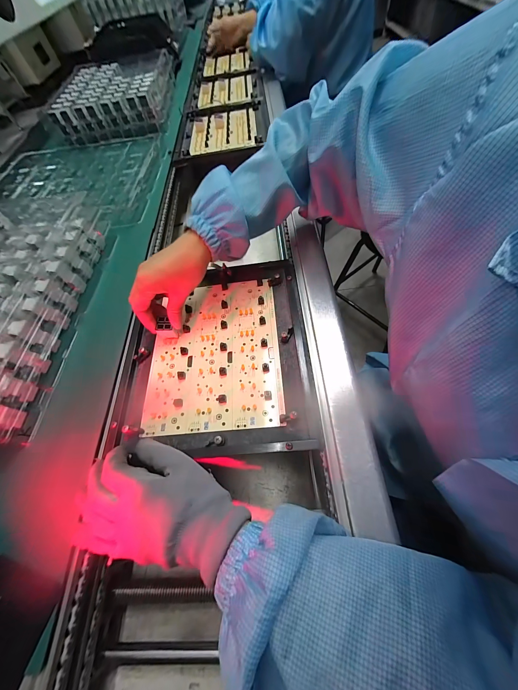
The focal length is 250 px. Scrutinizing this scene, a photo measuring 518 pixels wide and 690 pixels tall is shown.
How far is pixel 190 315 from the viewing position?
36.3 centimetres

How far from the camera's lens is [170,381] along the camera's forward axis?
313mm

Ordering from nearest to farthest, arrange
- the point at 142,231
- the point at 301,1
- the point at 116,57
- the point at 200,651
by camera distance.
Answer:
the point at 200,651 < the point at 142,231 < the point at 301,1 < the point at 116,57

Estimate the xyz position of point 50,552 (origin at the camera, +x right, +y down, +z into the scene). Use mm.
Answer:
(-193, 192, 230)

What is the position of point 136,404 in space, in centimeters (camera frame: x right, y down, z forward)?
(-14.9, 7.3, 30.2)

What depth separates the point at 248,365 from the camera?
311 millimetres

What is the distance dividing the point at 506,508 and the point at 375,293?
1.124 m

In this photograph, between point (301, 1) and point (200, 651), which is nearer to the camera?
point (200, 651)

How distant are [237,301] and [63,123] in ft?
2.378

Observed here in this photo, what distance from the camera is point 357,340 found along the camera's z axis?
1.089 metres

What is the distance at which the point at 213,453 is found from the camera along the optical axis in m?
0.255

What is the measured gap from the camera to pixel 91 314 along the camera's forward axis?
0.394m

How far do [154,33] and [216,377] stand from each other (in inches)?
44.42

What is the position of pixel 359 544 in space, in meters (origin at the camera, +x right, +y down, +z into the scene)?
(0.080, 0.157, 0.197)

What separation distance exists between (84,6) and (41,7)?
0.537 metres

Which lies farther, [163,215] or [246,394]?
[163,215]

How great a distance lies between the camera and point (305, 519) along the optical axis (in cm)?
19.6

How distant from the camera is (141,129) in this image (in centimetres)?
64.0

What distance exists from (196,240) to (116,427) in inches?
9.02

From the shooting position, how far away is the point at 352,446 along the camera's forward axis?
243mm

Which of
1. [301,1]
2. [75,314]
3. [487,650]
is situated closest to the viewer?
[487,650]

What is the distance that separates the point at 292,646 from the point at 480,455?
18.2 centimetres

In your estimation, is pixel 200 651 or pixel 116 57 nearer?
pixel 200 651
